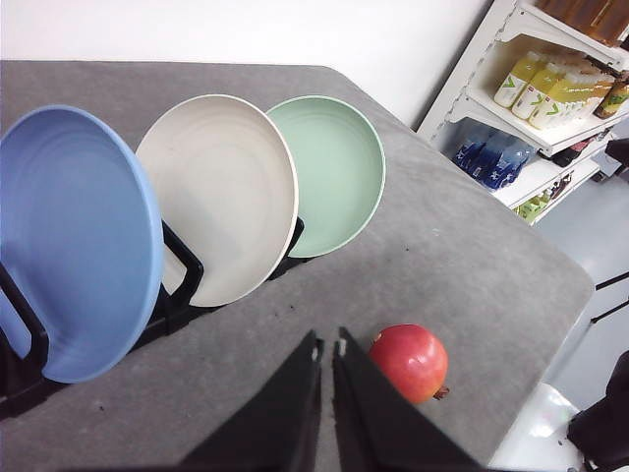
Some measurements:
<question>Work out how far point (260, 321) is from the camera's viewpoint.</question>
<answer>It's about 48.9 centimetres away.</answer>
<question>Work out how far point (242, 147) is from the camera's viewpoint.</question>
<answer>It's about 44.7 centimetres away.</answer>
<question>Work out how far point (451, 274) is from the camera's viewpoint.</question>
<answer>It's about 69.3 centimetres away.</answer>
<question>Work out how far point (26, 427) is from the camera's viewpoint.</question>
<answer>It's about 33.2 centimetres away.</answer>
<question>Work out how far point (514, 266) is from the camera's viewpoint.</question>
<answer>It's about 78.7 centimetres away.</answer>
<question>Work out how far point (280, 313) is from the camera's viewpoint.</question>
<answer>It's about 50.7 centimetres away.</answer>
